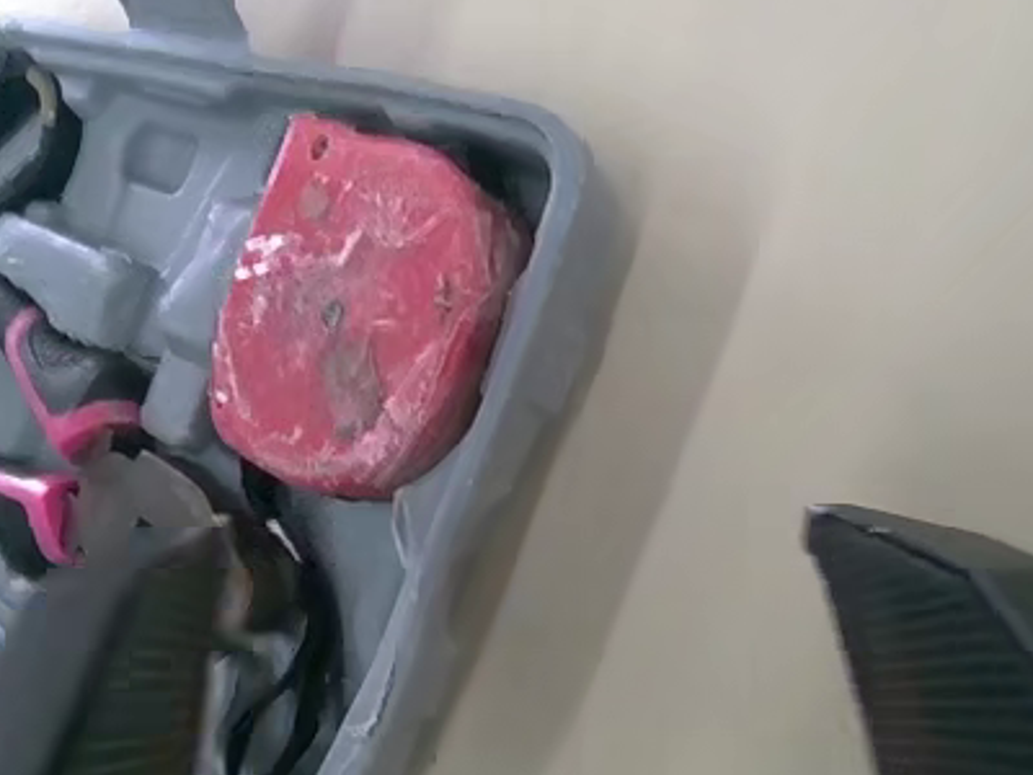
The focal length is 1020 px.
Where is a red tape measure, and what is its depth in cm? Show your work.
Position in the image: (355, 316)
Opposite edges: (304, 486), (420, 143)
Size in pixels = √((420 - 304)² + (486 - 143)²) = 362 px
Physical size ≈ 5.7 cm
Depth = focal length · physical size / size in pixels = 1020 · 5.7 / 362 = 16.1 cm
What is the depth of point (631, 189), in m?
0.162
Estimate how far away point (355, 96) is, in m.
0.171
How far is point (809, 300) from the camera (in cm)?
14.3
